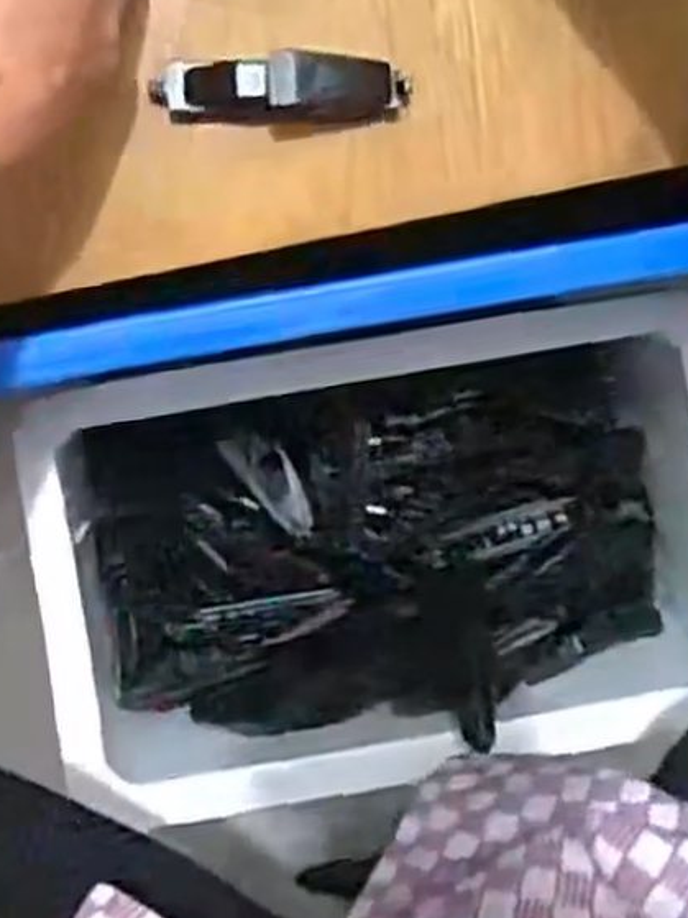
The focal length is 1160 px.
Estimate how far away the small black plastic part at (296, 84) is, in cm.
37.6
